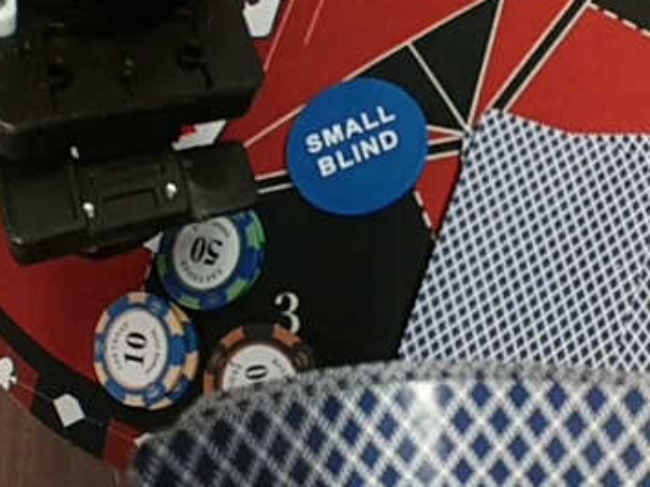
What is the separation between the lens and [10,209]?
0.133m

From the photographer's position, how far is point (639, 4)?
184 mm

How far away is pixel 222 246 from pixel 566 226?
4.39 inches

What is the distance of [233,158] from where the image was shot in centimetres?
16.7

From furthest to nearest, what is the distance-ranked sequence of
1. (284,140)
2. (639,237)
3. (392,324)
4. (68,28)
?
(284,140)
(392,324)
(639,237)
(68,28)

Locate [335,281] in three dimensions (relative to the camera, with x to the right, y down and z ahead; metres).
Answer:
(0.004, 0.012, 0.198)

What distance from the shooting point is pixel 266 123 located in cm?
21.9

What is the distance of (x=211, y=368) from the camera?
7.66 inches

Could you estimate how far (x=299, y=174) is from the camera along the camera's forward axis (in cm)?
20.6

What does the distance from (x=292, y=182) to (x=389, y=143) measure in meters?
0.036

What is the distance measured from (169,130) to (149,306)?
0.086 meters

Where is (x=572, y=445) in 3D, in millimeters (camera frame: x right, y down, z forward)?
(24, 21, 56)

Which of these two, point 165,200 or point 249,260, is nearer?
point 165,200

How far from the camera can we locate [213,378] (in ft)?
0.637

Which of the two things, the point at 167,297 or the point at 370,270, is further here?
the point at 167,297

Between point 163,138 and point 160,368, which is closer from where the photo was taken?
point 163,138

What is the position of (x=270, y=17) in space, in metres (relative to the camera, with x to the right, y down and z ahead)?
(-0.023, -0.087, 0.228)

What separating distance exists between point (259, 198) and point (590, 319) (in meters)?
0.116

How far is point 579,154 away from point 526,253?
0.036 m

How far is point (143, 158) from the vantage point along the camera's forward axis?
0.149m

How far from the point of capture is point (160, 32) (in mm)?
140

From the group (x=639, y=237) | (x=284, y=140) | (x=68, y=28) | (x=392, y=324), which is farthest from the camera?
(x=284, y=140)

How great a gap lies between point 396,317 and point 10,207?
11.6cm
